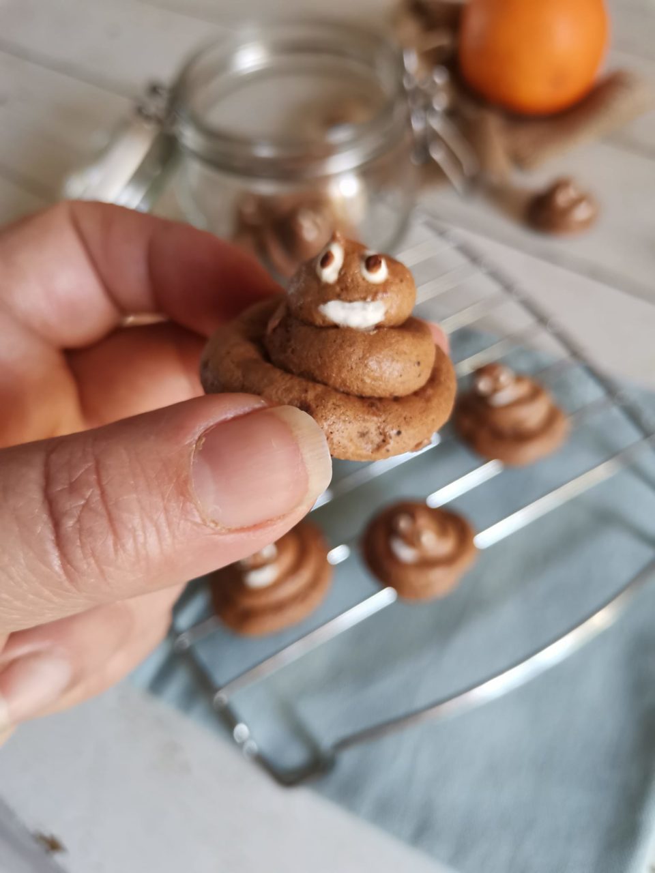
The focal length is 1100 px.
**Question:** Can you tell me which is farther away, the glass storage jar or the small chocolate swirl cookie near 274,583? Reply in plain English.
**Answer:** Comparing the glass storage jar with the small chocolate swirl cookie near 274,583, the object at greater depth is the glass storage jar.

**Question:** So how far away from us is the surface at 67,65 in this picture? Reply in plain English.
**Answer:** The surface at 67,65 has a depth from the camera of 60 centimetres.

**Question:** Which has the lower depth value, the surface at 571,270 or the surface at 541,406? Reply in plain English.
**Answer:** Depth-wise, of the surface at 571,270 and the surface at 541,406, the nearer is the surface at 541,406.

